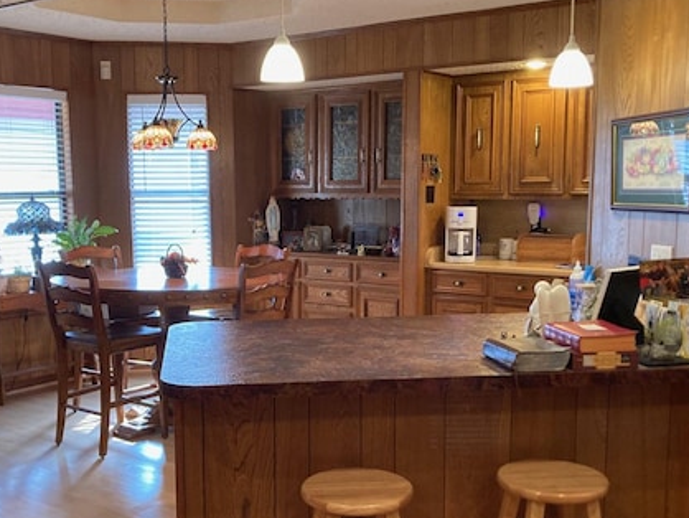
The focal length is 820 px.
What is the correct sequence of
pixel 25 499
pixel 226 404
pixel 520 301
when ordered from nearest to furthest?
pixel 226 404 → pixel 25 499 → pixel 520 301

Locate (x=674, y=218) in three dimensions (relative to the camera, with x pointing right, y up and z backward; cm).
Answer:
(104, 12, -259)

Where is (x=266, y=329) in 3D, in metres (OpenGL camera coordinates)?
(-0.27, -0.24, -2.79)

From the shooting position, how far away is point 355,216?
6.27 meters

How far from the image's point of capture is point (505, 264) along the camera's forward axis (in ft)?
17.2

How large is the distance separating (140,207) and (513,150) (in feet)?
8.71

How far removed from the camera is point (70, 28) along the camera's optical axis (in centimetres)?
534

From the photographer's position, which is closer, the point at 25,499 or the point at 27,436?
the point at 25,499

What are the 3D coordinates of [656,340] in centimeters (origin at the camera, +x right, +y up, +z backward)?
(90, -23, -235)

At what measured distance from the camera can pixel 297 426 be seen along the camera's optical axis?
231cm

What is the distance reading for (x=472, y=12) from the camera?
5.01 m

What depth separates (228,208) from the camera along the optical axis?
6.02m

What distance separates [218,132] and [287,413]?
3.97 m

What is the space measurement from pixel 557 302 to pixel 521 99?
9.89ft

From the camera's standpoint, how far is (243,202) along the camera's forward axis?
19.9 ft

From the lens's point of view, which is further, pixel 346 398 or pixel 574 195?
pixel 574 195

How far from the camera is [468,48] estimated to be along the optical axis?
16.6 feet

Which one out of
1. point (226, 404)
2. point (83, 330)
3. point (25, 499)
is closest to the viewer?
point (226, 404)

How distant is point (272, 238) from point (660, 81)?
12.6 ft

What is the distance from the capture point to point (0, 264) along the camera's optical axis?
530cm

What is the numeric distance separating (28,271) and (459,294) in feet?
9.33

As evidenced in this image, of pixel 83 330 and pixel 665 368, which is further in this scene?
pixel 83 330

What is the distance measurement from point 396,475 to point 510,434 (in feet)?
1.42
